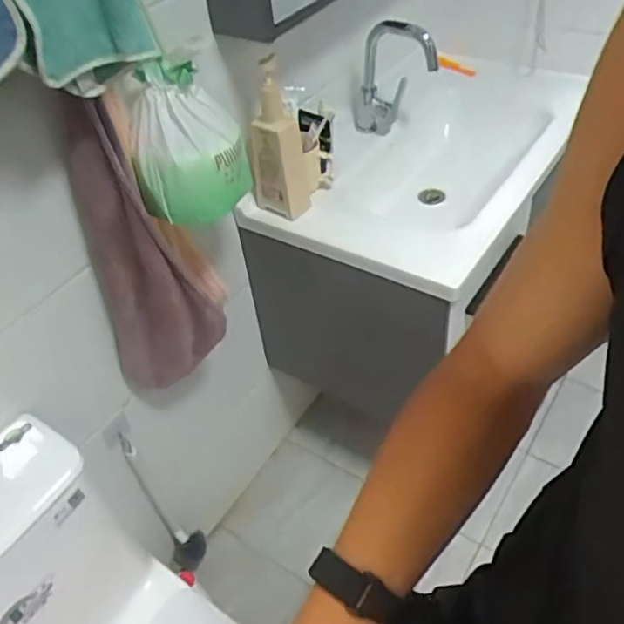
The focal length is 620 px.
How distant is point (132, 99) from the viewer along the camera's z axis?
32.01 inches

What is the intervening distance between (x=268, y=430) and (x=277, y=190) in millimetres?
775

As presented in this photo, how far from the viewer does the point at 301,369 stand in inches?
63.49

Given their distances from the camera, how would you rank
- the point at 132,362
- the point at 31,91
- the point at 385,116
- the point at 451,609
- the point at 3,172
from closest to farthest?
the point at 451,609, the point at 31,91, the point at 3,172, the point at 132,362, the point at 385,116

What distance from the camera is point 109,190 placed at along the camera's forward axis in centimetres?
85.7

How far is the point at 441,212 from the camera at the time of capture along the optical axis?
1547mm

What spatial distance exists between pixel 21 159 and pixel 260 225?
0.509 metres

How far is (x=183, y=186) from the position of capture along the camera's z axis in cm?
89.5

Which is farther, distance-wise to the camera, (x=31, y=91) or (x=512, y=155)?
(x=512, y=155)

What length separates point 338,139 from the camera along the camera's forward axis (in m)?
1.249

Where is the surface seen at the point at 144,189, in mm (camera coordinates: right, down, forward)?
(-250, -183, 923)

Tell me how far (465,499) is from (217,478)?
1.317 m

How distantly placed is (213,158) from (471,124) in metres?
0.905

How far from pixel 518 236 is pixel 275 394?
0.728m

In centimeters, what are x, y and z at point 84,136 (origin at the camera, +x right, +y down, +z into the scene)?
(-28.9, -22.3, 78.7)

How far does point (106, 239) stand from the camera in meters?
0.918

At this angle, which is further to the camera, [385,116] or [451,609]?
[385,116]

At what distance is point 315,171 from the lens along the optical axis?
128.2 centimetres

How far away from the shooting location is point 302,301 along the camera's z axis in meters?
1.463

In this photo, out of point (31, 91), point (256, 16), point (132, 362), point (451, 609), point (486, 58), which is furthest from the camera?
point (486, 58)

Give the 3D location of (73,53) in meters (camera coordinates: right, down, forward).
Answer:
(-0.266, -0.288, 0.691)

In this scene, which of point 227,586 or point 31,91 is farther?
point 227,586

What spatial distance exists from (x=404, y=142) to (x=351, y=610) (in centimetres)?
121.6
